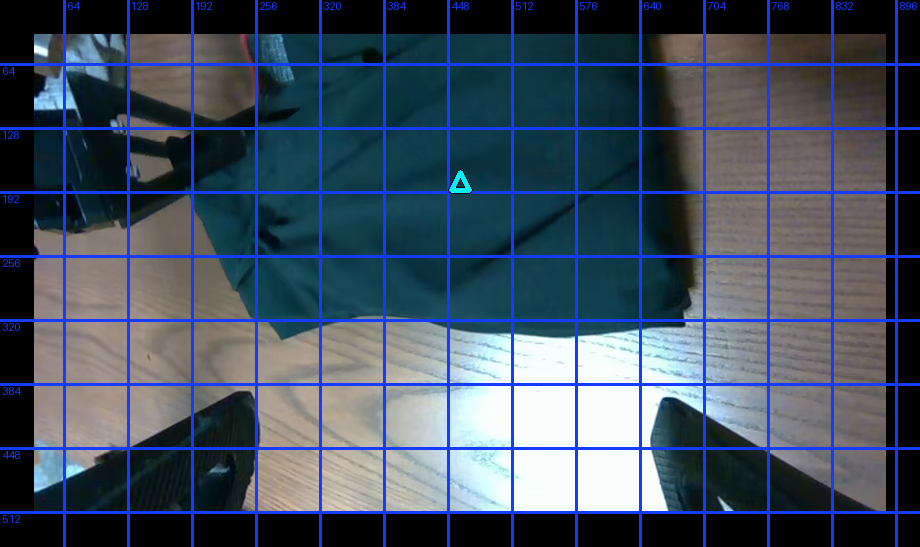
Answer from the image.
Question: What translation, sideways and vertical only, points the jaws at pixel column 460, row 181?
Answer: 0.1 centimetres right, then 1.5 centimetres up

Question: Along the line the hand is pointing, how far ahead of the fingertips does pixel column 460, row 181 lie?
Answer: approximately 17.6 centimetres

